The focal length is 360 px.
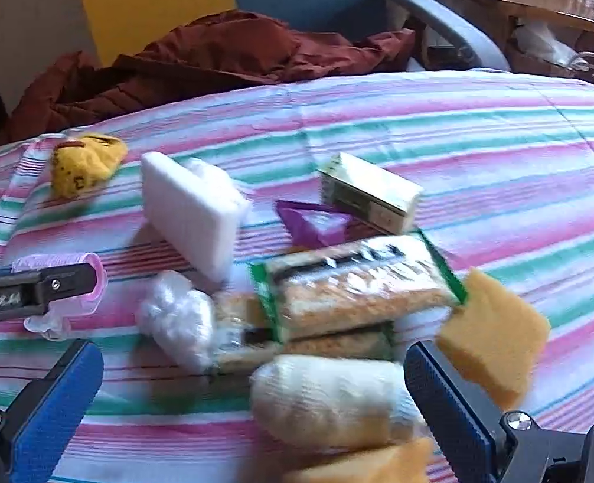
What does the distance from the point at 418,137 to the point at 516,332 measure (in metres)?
0.214

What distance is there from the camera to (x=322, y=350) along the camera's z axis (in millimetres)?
192

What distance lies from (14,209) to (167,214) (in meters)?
0.242

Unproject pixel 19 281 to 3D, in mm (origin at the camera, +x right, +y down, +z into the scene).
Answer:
(-119, 18, 123)

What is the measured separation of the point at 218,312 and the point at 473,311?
0.146 metres

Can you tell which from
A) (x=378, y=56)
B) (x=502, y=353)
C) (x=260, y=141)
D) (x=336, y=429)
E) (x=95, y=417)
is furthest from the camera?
(x=378, y=56)

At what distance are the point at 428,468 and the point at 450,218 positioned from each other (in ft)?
0.584

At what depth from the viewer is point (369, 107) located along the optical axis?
0.357 metres

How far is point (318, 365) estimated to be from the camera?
153mm

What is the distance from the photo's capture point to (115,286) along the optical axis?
9.57 inches

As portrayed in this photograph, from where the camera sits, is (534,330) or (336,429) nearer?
(336,429)

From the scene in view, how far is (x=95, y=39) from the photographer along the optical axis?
28.50 inches

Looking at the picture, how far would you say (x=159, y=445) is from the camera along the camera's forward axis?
0.173 meters

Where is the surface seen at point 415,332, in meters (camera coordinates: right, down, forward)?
(0.074, 0.055, 0.210)

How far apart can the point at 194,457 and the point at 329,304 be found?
0.113 m

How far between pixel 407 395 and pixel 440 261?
89 millimetres

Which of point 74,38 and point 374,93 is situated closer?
point 374,93

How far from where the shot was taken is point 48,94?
470 millimetres

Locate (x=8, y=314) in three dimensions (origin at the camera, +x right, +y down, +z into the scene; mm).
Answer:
(-120, 32, 116)

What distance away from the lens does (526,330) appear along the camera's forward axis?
0.166 metres

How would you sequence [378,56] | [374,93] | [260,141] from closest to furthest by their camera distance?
1. [260,141]
2. [374,93]
3. [378,56]

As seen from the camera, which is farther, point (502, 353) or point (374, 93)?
point (374, 93)

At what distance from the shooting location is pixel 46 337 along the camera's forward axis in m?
0.212
